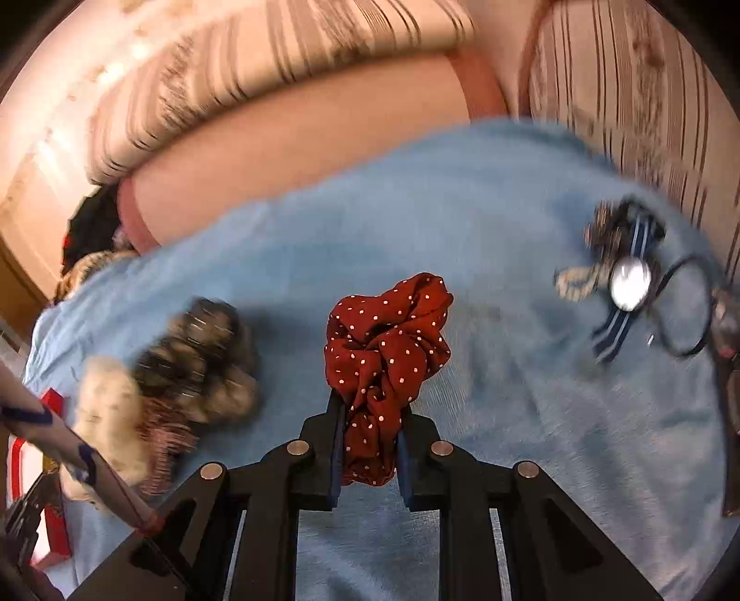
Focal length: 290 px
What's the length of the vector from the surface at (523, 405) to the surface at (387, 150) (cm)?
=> 42.4cm
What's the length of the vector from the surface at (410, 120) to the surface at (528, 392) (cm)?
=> 43.7cm
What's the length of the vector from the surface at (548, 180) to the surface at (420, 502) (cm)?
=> 35.1cm
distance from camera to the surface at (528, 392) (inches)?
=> 5.3in
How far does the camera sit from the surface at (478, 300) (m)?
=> 0.188m
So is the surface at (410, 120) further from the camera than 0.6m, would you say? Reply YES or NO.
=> NO
